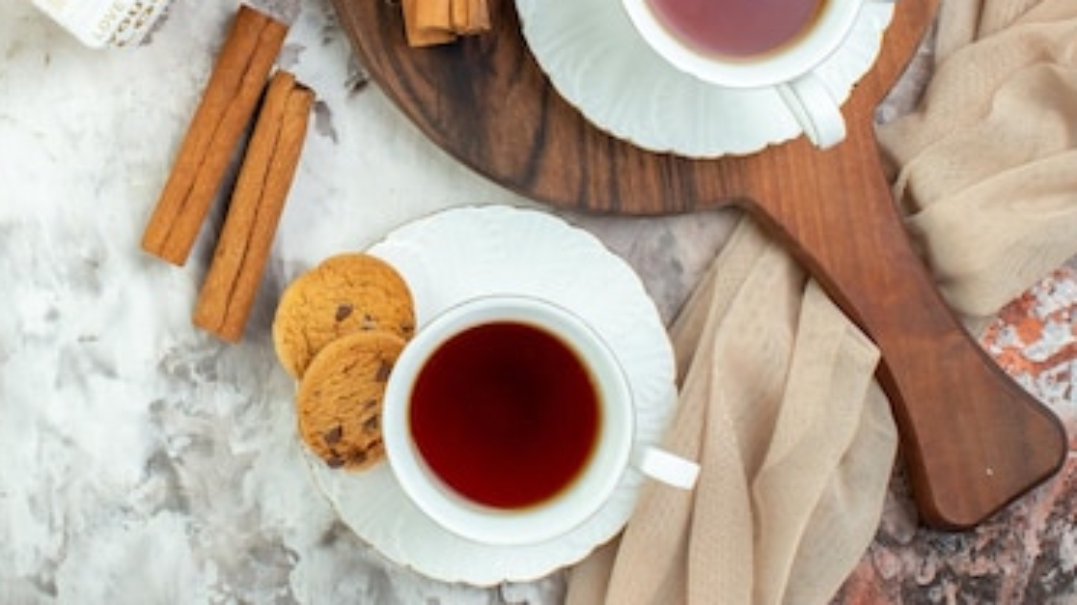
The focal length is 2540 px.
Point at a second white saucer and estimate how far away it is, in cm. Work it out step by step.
Position in the image: (548, 276)
Edge pixels: (444, 580), (560, 221)
Apparent size = sqrt((560 - 444)**2 + (580 - 221)**2) = 377 px
True size ~ 14.5 cm
Distance = focal length * true size / apparent size = 2540 * 14.5 / 377 = 97.7 cm
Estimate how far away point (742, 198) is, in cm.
97.3
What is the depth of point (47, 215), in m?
1.01
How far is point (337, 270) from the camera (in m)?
0.98
